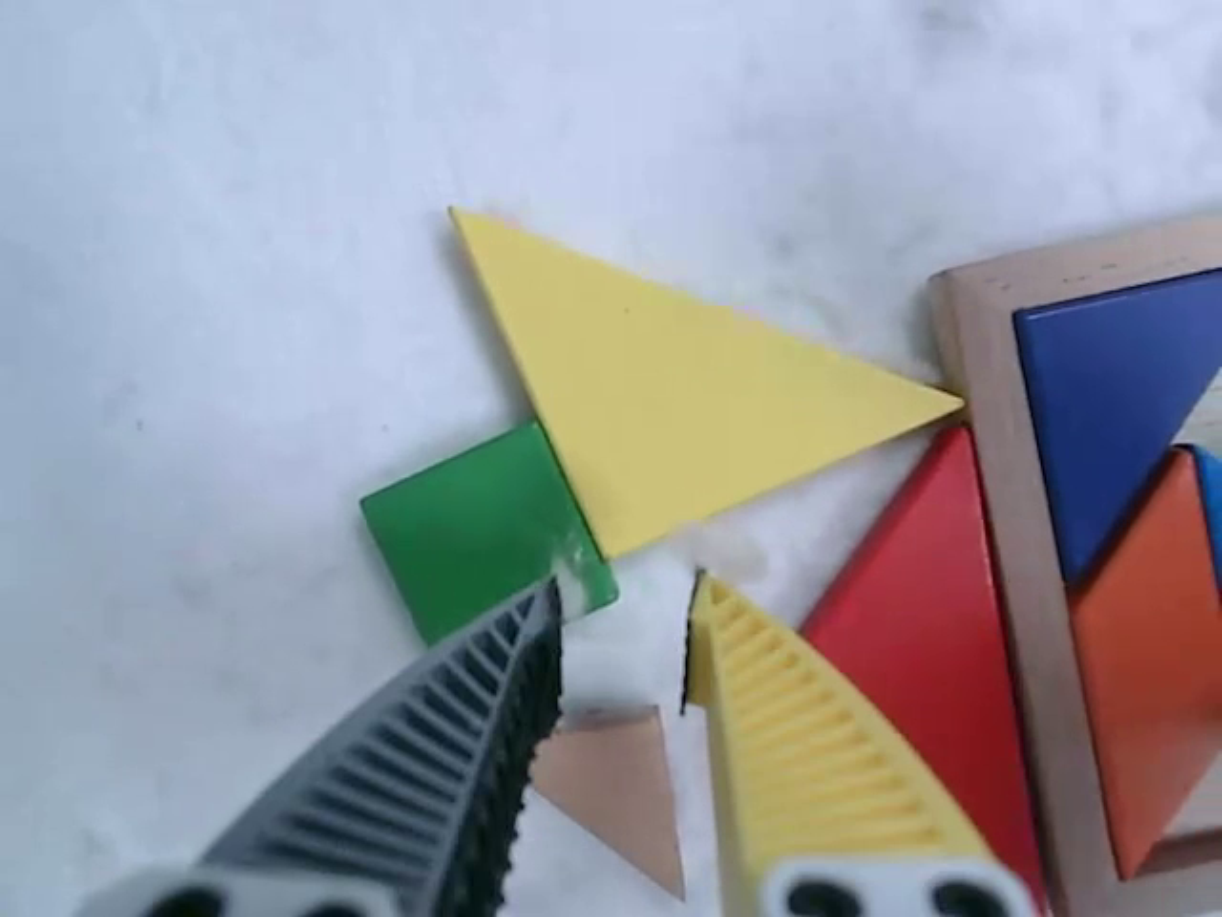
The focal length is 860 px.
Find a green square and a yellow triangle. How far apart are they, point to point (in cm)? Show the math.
Green square: pixel (468, 526), depth ≈ 15.6 cm
Yellow triangle: pixel (669, 402), depth ≈ 15.6 cm
Offset in the image plane ≈ 4.3 cm
Depth offset = 15.6 − 15.6 = 0.0 cm
Total distance = √(offset in the image plane² + depth offset²) = √(4.3² + 0.0²) = 4.3 cm
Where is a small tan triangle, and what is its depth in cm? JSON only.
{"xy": [611, 784], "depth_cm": 16.3}
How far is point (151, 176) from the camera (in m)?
0.16
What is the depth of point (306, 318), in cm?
16.3
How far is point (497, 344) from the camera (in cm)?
16.2
